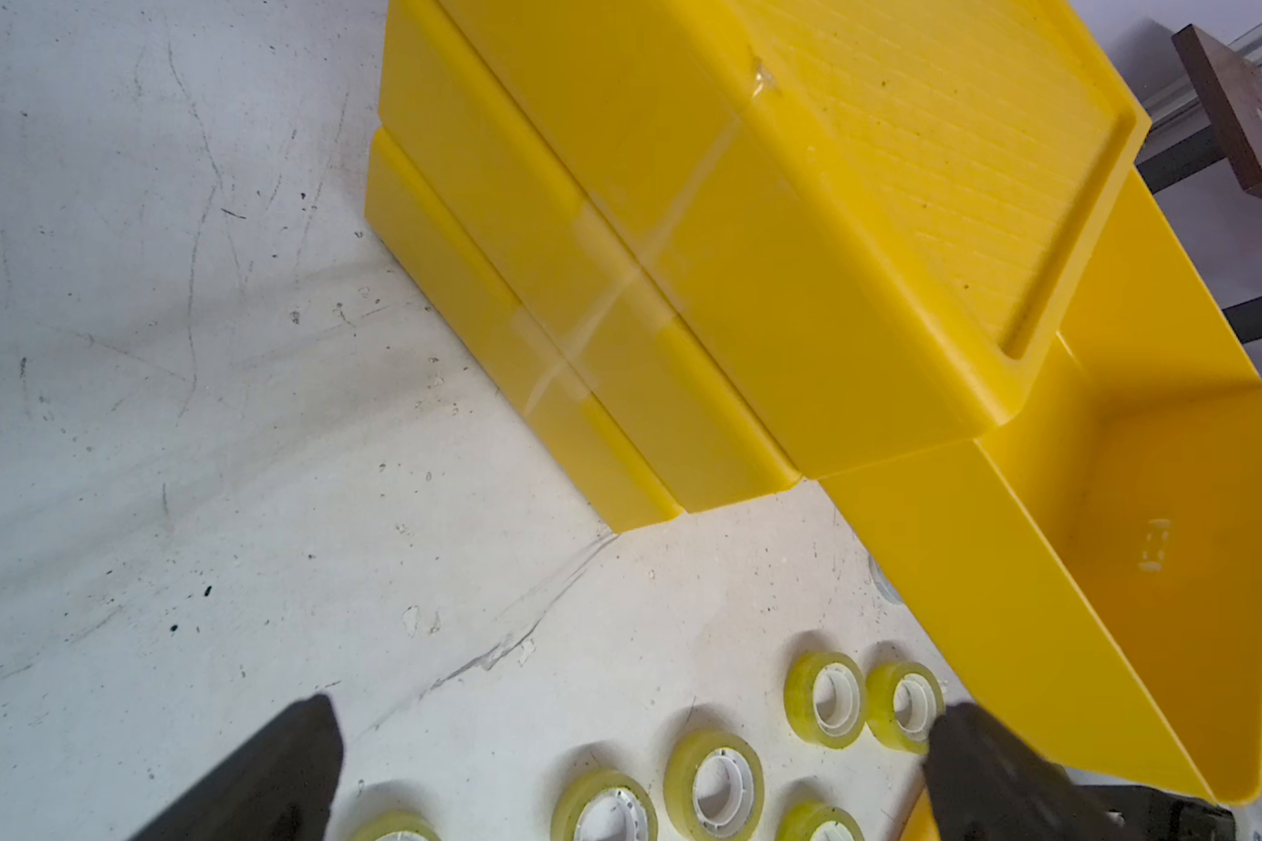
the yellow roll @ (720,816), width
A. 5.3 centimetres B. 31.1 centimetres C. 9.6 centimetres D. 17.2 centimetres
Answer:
A
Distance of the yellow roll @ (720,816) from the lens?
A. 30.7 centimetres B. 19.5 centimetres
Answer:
A
